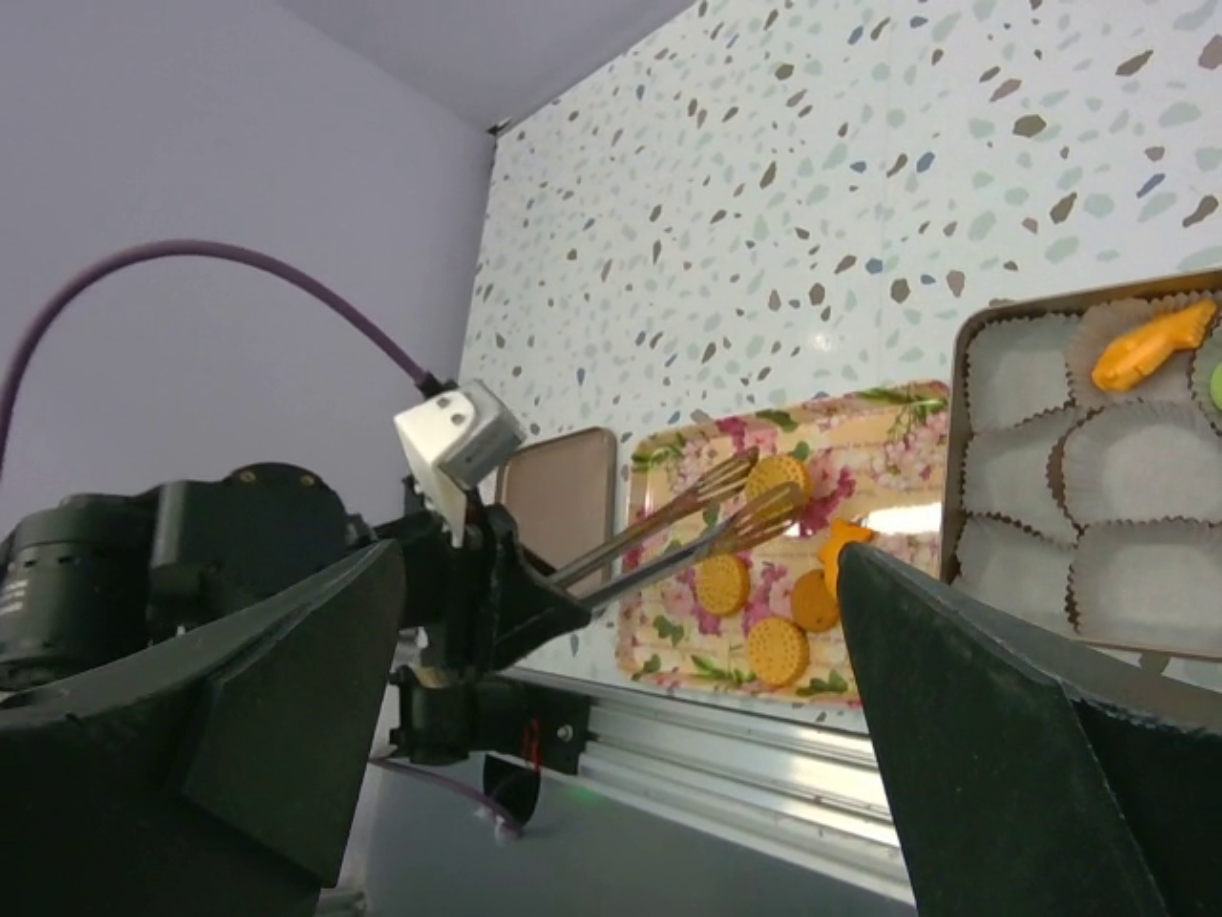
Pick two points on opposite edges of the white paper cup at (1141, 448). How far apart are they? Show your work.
Real size ≈ 6.1 cm
Opposite edges: (1140, 403), (1143, 520)
Size in the image = √((1143 - 1140)² + (520 - 403)²) = 117 px
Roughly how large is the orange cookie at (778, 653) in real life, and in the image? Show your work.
Real size ≈ 4.7 cm
Opposite edges: (752, 628), (800, 675)
Size in the image = √((800 - 752)² + (675 - 628)²) = 67 px
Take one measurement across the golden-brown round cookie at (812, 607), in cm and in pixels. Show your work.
Real size ≈ 4.1 cm
Opposite edges: (798, 577), (824, 630)
Size in the image = √((824 - 798)² + (630 - 577)²) = 59 px
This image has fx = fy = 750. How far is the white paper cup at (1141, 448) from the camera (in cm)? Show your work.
Distance from the camera = focal length · real size / size in the image = 750 · 6.1 / 117 = 39.1 cm
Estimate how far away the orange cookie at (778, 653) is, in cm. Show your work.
Distance from the camera = focal length · real size / size in the image = 750 · 4.7 / 67 = 52.6 cm
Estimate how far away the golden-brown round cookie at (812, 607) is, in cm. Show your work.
Distance from the camera = focal length · real size / size in the image = 750 · 4.1 / 59 = 52.1 cm
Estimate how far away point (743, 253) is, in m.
0.658
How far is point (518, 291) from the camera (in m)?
0.923
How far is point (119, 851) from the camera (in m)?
0.068
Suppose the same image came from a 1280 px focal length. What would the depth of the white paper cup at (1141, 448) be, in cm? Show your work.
Distance from the camera = focal length · real size / size in the image = 1280 · 6.1 / 117 = 66.7 cm
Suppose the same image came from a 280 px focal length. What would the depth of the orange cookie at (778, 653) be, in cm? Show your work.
Distance from the camera = focal length · real size / size in the image = 280 · 4.7 / 67 = 19.6 cm
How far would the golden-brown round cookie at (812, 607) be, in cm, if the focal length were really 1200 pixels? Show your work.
Distance from the camera = focal length · real size / size in the image = 1200 · 4.1 / 59 = 83.4 cm
